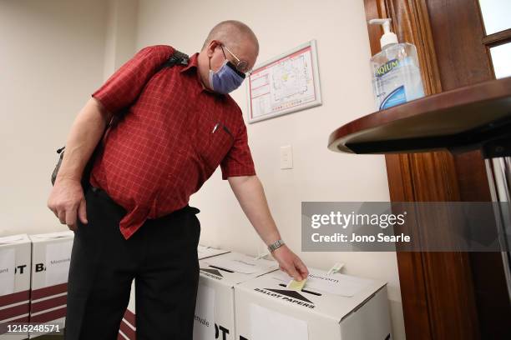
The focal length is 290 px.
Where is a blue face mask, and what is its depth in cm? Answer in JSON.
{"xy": [225, 78], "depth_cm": 93.1}
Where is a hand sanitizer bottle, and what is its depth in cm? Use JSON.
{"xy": [395, 70], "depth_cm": 64.6}
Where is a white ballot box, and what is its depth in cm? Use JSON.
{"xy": [50, 277], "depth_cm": 154.6}
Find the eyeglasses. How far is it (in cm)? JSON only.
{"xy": [239, 62], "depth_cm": 93.9}
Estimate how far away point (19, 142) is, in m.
1.860
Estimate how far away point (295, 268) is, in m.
0.961
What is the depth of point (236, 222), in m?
1.430
